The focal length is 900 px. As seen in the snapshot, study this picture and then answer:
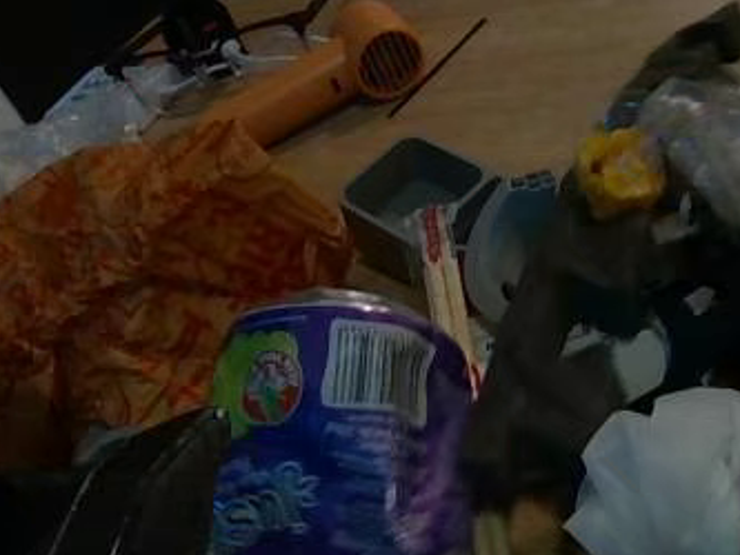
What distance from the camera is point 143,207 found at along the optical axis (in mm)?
294

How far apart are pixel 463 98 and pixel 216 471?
35.5 centimetres

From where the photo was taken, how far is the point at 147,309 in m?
0.30

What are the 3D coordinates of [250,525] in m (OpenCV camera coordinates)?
(-0.026, 0.054, 0.194)

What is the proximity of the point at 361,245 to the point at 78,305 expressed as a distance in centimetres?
10.5

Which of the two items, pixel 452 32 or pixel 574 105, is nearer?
pixel 574 105

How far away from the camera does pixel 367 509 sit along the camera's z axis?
19.1 cm

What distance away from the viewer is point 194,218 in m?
0.29

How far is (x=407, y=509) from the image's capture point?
19.4 cm

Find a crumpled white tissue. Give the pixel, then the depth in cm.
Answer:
(674, 480), 17.9 cm

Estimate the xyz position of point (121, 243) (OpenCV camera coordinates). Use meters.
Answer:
(-0.080, -0.011, 0.296)

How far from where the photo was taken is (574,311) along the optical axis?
0.24 meters

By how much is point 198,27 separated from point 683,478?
450 millimetres

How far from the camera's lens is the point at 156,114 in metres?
0.53

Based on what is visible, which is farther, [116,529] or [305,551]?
[305,551]

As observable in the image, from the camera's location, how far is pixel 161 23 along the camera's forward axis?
55.8 centimetres

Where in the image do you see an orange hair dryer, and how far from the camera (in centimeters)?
(327, 74), 45.4 centimeters

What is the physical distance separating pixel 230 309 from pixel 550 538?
0.14 metres

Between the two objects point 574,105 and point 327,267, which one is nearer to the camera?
point 327,267
